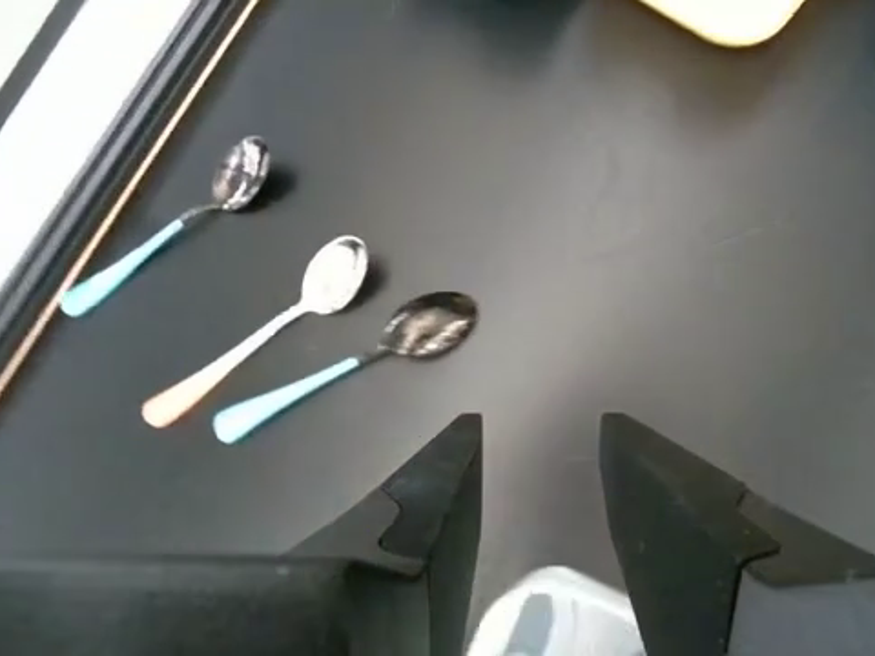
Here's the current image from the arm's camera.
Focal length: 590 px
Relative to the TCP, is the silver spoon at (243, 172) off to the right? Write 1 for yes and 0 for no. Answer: 0
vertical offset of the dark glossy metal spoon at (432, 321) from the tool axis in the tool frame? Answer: 5 cm down.
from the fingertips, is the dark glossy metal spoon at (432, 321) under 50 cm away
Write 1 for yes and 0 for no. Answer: 1
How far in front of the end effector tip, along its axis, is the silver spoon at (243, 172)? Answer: Approx. 28 cm.
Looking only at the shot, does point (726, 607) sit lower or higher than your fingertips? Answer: Lower.
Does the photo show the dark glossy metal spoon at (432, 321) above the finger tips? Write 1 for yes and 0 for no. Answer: 1.
